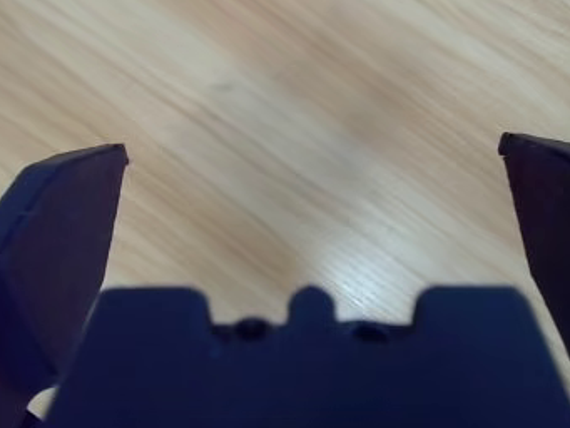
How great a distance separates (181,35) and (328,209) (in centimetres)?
14.6

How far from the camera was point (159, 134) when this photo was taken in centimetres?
31.4

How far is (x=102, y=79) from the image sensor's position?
1.034 ft

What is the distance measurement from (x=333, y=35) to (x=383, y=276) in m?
0.156

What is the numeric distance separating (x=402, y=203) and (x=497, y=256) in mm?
68

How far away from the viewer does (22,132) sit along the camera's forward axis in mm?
317

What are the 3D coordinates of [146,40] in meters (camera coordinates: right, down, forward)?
(-0.089, -0.111, 0.314)

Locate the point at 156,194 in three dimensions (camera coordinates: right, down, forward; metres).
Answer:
(-0.080, -0.012, 0.314)

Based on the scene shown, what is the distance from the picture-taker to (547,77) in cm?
30.5

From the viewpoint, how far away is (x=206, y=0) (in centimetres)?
31.3

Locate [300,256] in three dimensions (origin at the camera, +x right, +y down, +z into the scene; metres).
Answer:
(0.010, 0.026, 0.311)

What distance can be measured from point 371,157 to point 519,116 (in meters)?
0.098

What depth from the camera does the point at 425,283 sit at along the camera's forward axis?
308 millimetres

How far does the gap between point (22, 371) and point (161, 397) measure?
0.049 m

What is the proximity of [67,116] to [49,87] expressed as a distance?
0.022 metres

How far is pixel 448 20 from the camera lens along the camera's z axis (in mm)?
307

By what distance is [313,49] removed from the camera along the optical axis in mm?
310

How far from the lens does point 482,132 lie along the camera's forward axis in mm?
306
